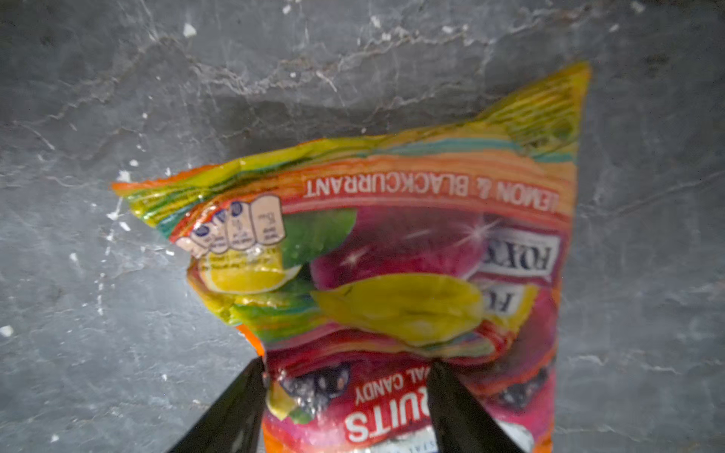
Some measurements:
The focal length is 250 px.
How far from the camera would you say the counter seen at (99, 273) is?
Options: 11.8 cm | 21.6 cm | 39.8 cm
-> 11.8 cm
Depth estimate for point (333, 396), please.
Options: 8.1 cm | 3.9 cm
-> 8.1 cm
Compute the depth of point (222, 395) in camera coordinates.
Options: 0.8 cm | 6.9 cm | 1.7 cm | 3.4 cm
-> 6.9 cm
